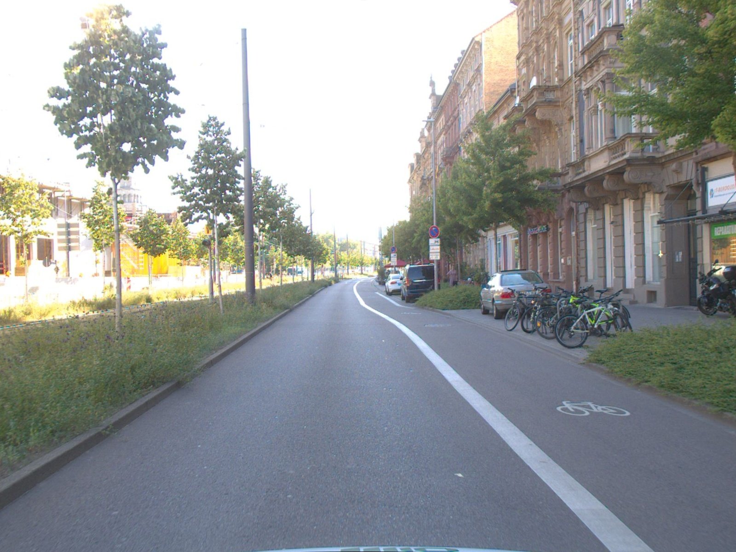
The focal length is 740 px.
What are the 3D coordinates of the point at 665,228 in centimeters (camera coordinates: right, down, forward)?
(999, -150, 2501)

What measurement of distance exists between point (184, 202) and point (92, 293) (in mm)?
22606

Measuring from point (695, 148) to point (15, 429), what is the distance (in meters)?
11.3

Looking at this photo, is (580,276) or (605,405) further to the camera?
(580,276)

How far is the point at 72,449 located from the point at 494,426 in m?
4.05

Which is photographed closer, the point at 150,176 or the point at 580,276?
the point at 150,176

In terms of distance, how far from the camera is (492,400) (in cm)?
927

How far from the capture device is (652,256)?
88.3 feet

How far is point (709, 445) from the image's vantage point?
22.5 ft

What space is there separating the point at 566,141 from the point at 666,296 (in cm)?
1354

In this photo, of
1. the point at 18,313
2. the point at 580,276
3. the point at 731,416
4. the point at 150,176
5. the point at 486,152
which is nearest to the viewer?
the point at 731,416

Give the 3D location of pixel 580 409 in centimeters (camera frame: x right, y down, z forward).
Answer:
(243, 146, 852)

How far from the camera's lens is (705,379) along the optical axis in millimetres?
8732

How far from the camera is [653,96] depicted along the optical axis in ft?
39.8

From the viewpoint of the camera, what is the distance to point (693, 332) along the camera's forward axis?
10593 millimetres

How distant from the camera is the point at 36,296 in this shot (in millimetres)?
33734

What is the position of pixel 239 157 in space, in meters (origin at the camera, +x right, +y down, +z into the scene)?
(-3.68, -3.24, 21.23)

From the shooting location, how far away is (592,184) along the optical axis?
29.2 meters

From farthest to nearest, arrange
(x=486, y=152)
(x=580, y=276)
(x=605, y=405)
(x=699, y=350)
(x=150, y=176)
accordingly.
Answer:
(x=580, y=276) > (x=486, y=152) > (x=150, y=176) > (x=699, y=350) > (x=605, y=405)

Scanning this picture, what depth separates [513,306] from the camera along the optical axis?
19333 mm

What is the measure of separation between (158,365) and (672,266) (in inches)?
794

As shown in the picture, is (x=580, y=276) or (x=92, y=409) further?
(x=580, y=276)

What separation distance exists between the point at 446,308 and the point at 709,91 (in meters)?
19.4
